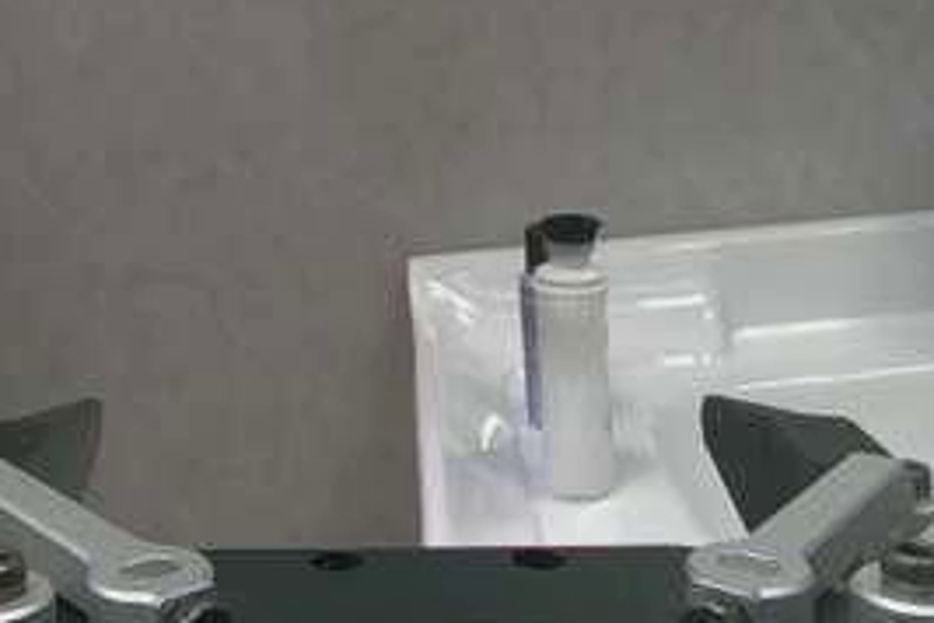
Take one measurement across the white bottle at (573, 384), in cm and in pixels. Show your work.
True size ≈ 12.2 cm
Edge pixels: (568, 256), (578, 497)
Size in pixels = √((578 − 568)² + (497 − 256)²) = 241 px
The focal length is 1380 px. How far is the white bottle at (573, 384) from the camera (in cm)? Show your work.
Distance from the camera = focal length × true size / size in pixels = 1380 × 12.2 / 241 = 69.9 cm
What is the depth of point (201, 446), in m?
0.982
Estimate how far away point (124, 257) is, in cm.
96.4
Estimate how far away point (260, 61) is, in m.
0.942
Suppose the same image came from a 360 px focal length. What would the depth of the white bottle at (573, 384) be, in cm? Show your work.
Distance from the camera = focal length × true size / size in pixels = 360 × 12.2 / 241 = 18.2 cm
